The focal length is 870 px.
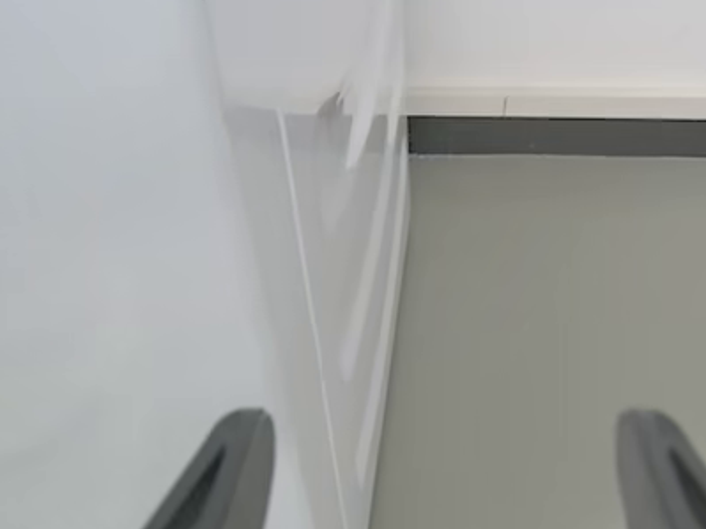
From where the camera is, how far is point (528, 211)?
2.814 feet

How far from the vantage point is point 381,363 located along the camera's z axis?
0.635 metres

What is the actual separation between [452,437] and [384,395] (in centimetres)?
6.3

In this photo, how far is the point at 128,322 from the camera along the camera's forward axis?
1.002ft

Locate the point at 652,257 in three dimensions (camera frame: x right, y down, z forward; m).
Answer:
(0.273, -0.008, 0.786)

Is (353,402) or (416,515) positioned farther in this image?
(416,515)

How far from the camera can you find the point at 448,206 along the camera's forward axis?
87.4cm

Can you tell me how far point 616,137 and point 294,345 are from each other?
0.655 m

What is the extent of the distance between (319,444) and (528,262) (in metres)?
0.458

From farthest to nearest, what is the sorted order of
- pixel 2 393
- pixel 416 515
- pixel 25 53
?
pixel 416 515
pixel 2 393
pixel 25 53

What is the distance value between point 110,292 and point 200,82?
0.087 meters

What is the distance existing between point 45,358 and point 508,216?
597 mm

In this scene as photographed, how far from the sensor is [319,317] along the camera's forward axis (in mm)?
381

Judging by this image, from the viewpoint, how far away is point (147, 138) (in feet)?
0.839

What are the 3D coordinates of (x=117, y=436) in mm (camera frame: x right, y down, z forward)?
(-93, 68, 348)

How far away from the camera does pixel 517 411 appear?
26.04 inches

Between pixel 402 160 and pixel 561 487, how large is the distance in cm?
34.1

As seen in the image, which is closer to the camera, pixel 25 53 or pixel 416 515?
pixel 25 53

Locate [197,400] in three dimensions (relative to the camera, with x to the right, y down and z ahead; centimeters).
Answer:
(-5.9, 5.1, 32.9)

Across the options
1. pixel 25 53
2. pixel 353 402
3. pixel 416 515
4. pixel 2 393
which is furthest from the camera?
pixel 416 515

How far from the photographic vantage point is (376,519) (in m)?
0.594

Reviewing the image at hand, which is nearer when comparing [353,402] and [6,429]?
[6,429]

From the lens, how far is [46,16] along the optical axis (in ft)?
0.772
